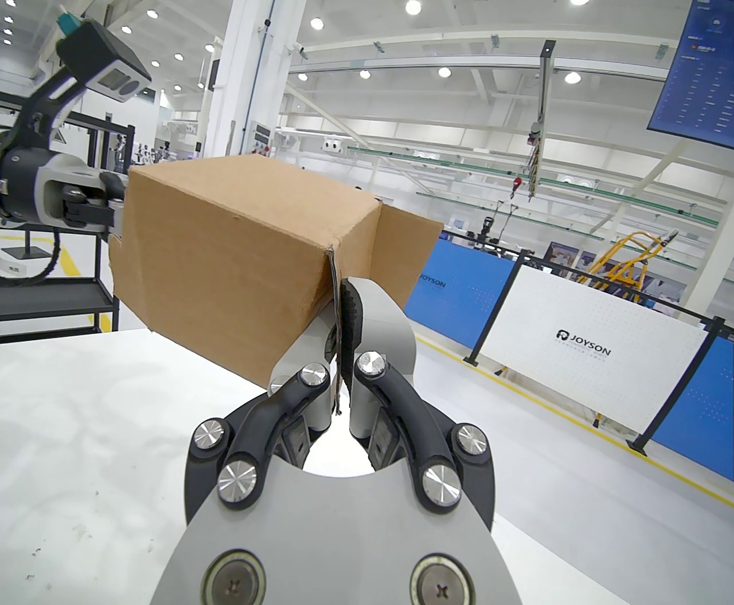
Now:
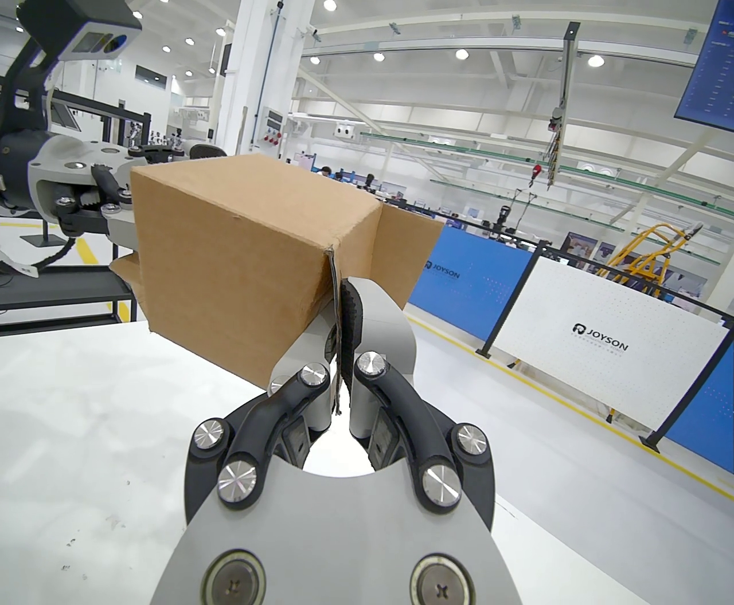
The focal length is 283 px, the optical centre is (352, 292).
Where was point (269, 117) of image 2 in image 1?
[257, 131]
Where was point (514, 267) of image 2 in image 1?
[498, 276]
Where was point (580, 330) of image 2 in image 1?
[564, 336]
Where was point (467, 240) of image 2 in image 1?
[452, 250]
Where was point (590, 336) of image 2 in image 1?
[574, 342]
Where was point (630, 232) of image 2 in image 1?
[609, 240]
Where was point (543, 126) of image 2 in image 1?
[523, 140]
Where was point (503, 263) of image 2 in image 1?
[488, 272]
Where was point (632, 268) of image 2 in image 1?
[612, 275]
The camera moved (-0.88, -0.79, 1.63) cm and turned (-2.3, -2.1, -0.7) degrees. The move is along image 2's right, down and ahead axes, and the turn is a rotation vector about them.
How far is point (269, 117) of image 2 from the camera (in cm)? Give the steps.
Same point in image 1: (257, 131)
Lens distortion: small
Corrected for the turn = (257, 131) rotated by (2.3, 2.1, 0.7) degrees = (268, 116)
Disparity in x = 268 - 269 = -1 px, too small to triangulate
Depth ≈ 378.5 cm
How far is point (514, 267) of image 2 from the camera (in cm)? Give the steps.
Same point in image 1: (498, 276)
Lens distortion: small
Corrected for the turn = (498, 276) rotated by (2.3, 2.1, 0.7) degrees = (512, 266)
Disparity in x = 512 - 514 = -2 px, too small to triangulate
Depth ≈ 239.4 cm
